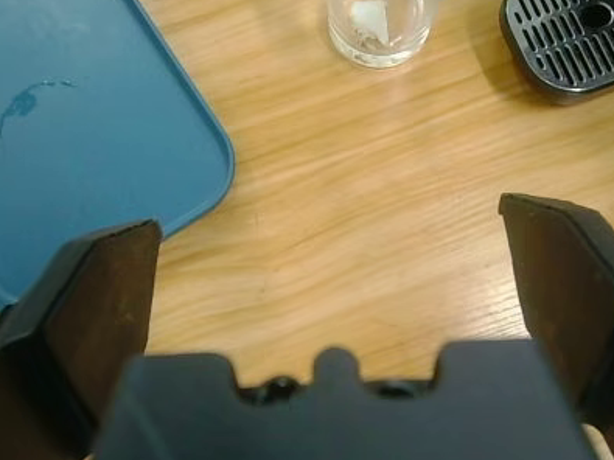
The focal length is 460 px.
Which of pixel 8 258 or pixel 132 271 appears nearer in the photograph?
pixel 132 271

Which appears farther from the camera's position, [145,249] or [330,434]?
[145,249]

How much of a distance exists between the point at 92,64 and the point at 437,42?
21.9cm

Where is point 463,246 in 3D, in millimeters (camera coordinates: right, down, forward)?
(94, 10, 272)

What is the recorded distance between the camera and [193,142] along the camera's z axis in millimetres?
290

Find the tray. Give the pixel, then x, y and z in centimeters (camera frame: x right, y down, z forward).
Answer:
(36, 163), at (-16.5, -4.0, 29.1)

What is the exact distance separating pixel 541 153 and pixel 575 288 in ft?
0.73

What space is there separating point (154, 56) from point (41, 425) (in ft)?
0.89

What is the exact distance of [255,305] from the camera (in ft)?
0.89

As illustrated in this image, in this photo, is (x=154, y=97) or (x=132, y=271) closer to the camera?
(x=132, y=271)

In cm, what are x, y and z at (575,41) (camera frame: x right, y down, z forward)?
(15.7, -11.0, 26.9)

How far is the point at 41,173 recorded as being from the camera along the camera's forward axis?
0.29m

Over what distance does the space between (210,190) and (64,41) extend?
13.8 cm

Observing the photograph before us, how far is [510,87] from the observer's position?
11.47 inches

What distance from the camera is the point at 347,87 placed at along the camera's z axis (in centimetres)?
29.6

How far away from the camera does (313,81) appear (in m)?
0.30

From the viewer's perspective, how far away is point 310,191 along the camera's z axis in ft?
0.93

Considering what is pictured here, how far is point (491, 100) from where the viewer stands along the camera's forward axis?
0.952 feet

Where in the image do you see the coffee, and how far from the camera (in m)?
[376,38], 0.267 m
